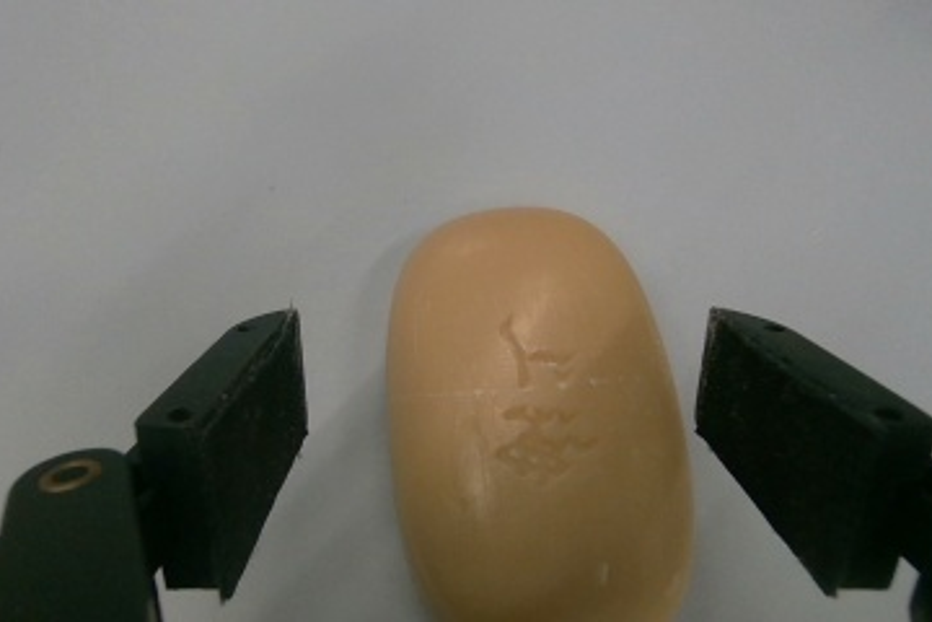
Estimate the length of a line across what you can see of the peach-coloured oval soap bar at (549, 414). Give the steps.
Real size ≈ 5.5 cm
Endpoints: (392, 414), (679, 414)
Size in pixels = 679 - 392 = 287 px
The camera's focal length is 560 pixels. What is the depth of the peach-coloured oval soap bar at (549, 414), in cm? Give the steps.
Distance = focal length · real size / size in pixels = 560 · 5.5 / 287 = 10.7 cm
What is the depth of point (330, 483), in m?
0.12
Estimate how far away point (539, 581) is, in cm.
9.6
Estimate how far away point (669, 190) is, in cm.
14.8
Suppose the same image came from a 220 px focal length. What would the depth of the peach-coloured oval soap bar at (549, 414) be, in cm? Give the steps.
Distance = focal length · real size / size in pixels = 220 · 5.5 / 287 = 4.2 cm
